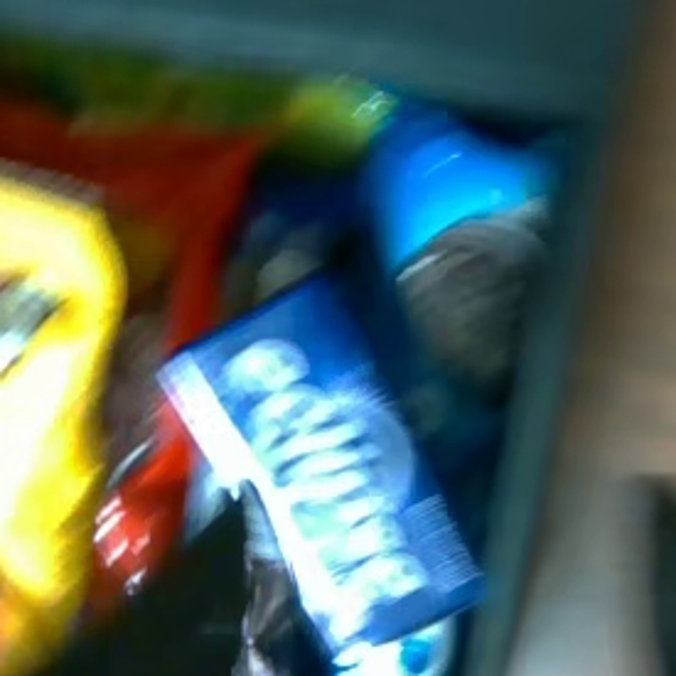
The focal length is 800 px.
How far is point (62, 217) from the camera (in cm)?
14.8
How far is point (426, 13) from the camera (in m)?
0.136
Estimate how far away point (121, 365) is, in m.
0.181
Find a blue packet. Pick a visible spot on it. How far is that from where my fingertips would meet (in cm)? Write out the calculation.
Where the fingertips would meet: pixel (438, 540), depth: about 9.5 cm
Blue packet: pixel (281, 399), depth: about 16.1 cm
Forward = object depth - fingertip depth = 16.1 - 9.5 = 6.6 cm
Right of the fingertips: about -3.2 cm
Down from the fingertips: about -0.4 cm
Straight-line distance = sqrt(forward^2 + right^2 + down^2) = sqrt(6.6^2 + (-3.2)^2 + (-0.4)^2) = 7.3 cm
